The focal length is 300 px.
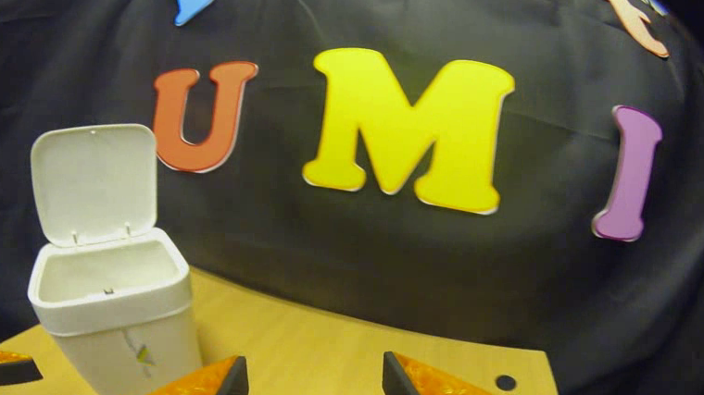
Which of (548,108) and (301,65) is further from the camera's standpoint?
(301,65)

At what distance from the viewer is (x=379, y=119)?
1.685ft

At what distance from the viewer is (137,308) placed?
209 millimetres

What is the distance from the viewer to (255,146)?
1.905 ft

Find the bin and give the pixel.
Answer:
[111,305]

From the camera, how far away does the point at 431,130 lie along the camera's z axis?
493mm

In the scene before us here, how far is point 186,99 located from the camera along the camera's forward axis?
611 millimetres

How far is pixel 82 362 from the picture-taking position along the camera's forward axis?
0.162 m

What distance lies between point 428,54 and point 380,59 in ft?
0.299

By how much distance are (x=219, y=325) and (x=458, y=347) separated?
55.1 centimetres

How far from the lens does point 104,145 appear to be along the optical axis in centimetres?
30.6

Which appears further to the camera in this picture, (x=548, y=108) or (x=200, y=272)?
(x=200, y=272)

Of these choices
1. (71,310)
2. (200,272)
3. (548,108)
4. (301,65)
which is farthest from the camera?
(200,272)

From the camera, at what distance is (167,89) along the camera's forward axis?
62.6 centimetres

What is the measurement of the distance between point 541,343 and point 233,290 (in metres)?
0.807

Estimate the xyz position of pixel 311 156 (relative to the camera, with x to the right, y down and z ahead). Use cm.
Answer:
(-7.5, -8.9, 55.8)

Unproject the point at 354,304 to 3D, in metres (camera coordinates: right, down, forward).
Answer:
(0.010, 0.268, 0.616)

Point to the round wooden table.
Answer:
(323, 347)

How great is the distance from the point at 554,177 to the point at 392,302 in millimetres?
436
